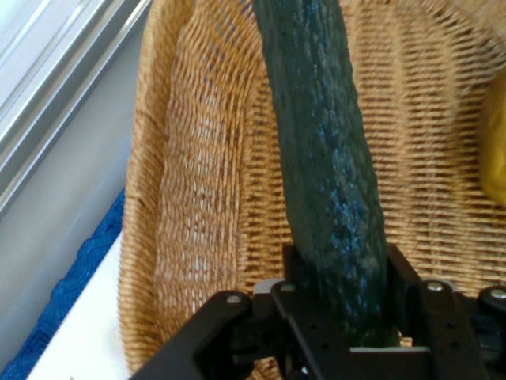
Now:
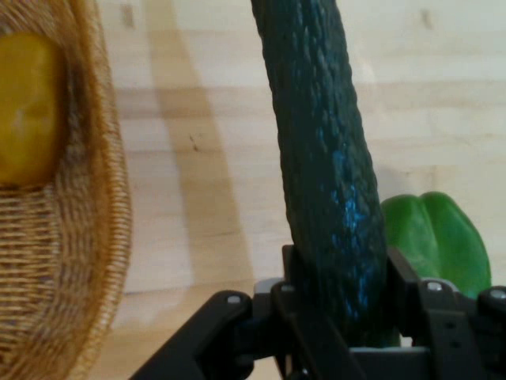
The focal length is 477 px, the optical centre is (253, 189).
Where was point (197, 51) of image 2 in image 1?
out of view
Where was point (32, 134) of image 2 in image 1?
out of view
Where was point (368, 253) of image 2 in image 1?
moved
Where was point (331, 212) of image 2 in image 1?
moved
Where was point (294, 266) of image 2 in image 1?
on the gripper
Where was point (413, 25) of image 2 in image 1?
out of view
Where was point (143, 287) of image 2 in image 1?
out of view
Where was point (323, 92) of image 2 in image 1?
moved
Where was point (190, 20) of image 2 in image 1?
out of view
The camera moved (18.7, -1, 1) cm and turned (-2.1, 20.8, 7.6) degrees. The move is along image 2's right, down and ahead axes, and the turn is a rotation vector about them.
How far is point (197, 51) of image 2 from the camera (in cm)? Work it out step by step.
In image 1: out of view, so can't triangulate
Estimated depth ≈ 35.7 cm
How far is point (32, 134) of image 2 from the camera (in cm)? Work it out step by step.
In image 1: out of view, so can't triangulate
Estimated depth ≈ 26.5 cm
